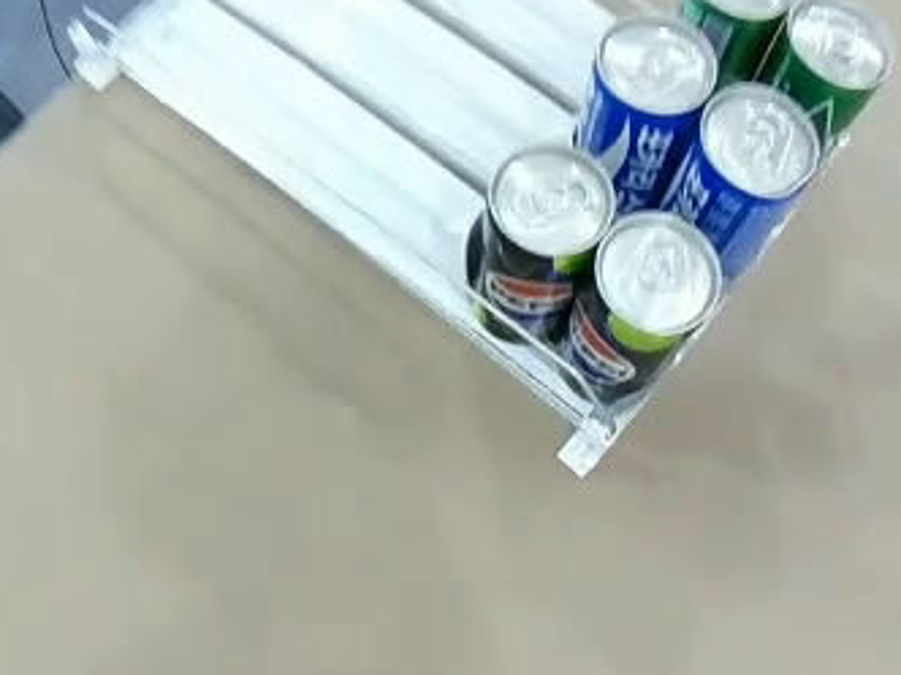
Someone sees this photo directly on a screen. Which half, right or left, should they look at to find the blue-and-white can near 655,71? right
With a gradient filter shading the lower part of the frame, which of the dark can near 655,288 or the blue-and-white can near 655,71 receives heavier shading? the dark can
To tow the blue-and-white can near 655,71 closer to the centre of the photo, which side of it should the rope be tied to, right or left? left
